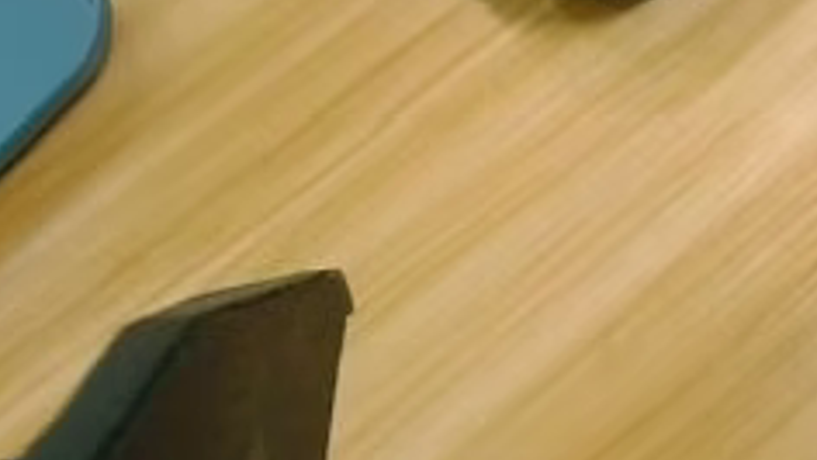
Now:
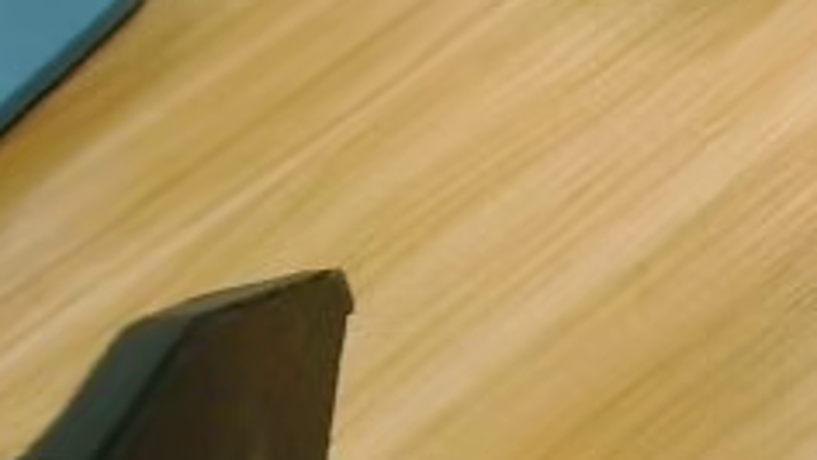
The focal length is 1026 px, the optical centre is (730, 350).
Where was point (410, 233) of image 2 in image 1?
[375, 302]
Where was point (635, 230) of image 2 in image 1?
[600, 292]
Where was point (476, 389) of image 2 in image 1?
[445, 459]
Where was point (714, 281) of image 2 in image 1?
[680, 342]
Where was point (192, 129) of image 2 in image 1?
[153, 203]
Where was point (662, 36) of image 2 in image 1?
[623, 93]
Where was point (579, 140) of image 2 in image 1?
[542, 202]
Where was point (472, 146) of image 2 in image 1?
[435, 212]
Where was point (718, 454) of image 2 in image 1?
out of view
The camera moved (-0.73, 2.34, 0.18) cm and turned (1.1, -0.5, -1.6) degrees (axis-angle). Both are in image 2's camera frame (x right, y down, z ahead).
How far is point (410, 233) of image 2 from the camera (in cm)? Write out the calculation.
Match in image 1: (375, 302)
Lens distortion: small
With the camera's turn undone = (375, 302) rotated by (-1.1, 0.5, 1.6) degrees = (386, 312)
Parallax in y = 312 − 233 = 79 px
Pixels from centre = 312 − 350 = -38 px
Depth = (focal length × move down − pixels from centre × move ahead) ÷ parallax = (1026 × 2.34 − (-38) × 0.18) ÷ 79 = (2400.84 − (-6.84)) ÷ 79 = 2407.68 ÷ 79 = 30.5 cm
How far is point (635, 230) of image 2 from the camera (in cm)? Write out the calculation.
Match in image 1: (600, 292)
Lens distortion: small
With the camera's turn undone = (600, 292) rotated by (-1.1, 0.5, 1.6) degrees = (611, 308)
Parallax in y = 308 − 230 = 78 px
Pixels from centre = 308 − 350 = -42 px
Depth = (focal length × move down − pixels from centre × move ahead) ÷ parallax = (1026 × 2.34 − (-42) × 0.18) ÷ 78 = (2400.84 − (-7.56)) ÷ 78 = 2408.4 ÷ 78 = 30.9 cm
